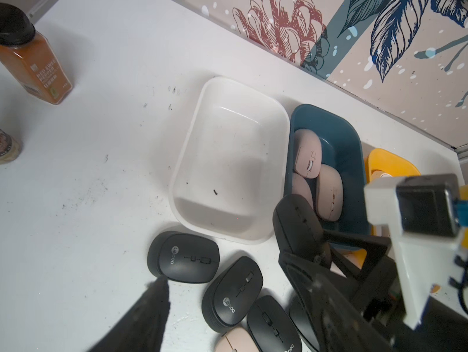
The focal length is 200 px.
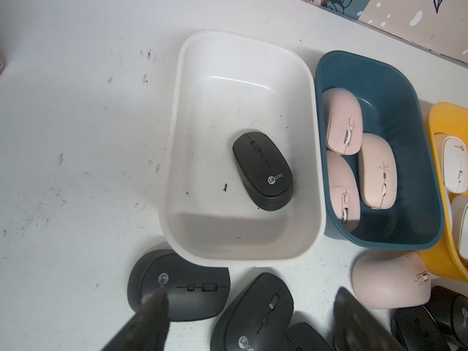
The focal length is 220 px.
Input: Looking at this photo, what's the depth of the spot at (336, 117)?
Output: 11.8 inches
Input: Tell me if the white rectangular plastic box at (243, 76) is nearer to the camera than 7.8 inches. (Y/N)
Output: N
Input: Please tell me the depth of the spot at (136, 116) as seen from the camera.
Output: 11.1 inches
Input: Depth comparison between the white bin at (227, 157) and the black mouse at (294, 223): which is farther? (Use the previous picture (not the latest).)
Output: the white bin
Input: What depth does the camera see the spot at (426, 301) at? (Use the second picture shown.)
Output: 10.2 inches
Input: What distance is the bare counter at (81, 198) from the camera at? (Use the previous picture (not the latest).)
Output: 10.9 inches
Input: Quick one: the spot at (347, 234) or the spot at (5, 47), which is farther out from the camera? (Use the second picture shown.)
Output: the spot at (5, 47)
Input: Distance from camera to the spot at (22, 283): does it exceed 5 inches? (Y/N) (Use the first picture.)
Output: Y
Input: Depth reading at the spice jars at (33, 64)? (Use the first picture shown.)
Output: 9.5 inches
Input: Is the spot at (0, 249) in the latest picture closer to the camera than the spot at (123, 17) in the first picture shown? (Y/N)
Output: Y
